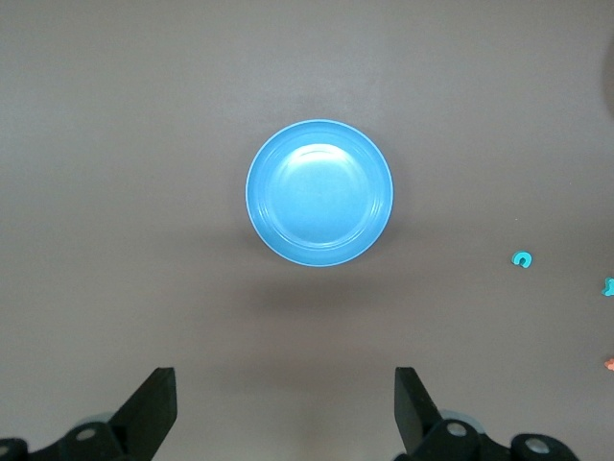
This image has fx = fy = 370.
* **the blue plate at pixel (318, 187) L/R of the jaws:** Right
* **forward TCP travel left to the blue plate at pixel (318, 187):** 363 mm
* **Vertical direction from the gripper's centerline to the blue plate at pixel (318, 187) in wrist view:** Up
